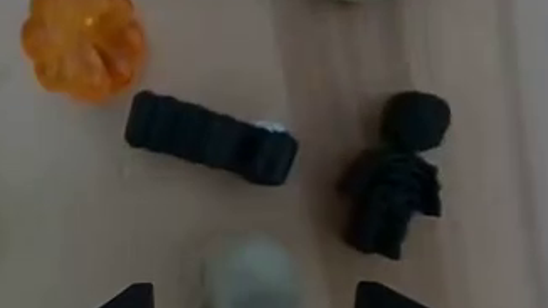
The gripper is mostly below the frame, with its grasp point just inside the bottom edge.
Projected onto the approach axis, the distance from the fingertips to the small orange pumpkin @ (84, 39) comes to 1.1 cm.
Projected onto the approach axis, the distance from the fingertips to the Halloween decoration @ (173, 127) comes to 0.9 cm.
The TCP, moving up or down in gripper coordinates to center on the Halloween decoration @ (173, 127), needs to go 3.4 cm up.
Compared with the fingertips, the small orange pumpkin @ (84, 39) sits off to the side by 3.2 cm left.
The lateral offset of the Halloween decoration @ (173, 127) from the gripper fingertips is 1.6 cm left.
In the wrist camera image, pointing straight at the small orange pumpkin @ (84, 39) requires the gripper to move up.
